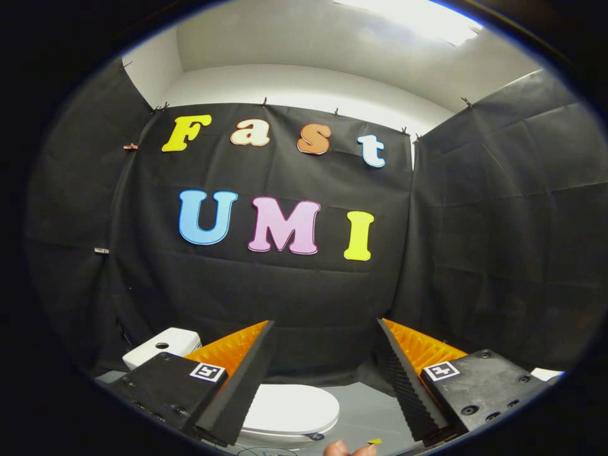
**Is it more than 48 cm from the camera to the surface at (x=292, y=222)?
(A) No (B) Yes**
B

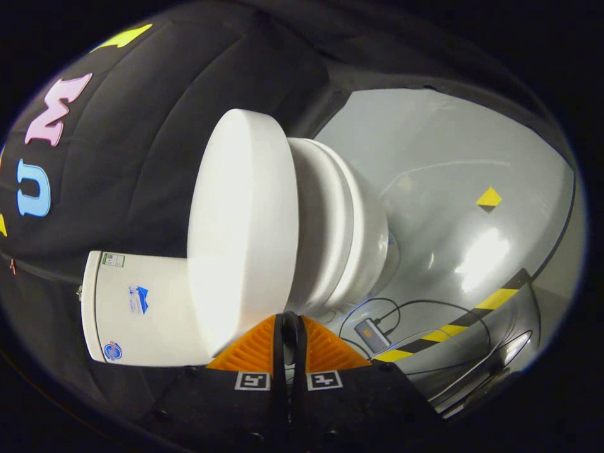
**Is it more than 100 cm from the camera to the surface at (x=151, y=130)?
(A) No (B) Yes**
A

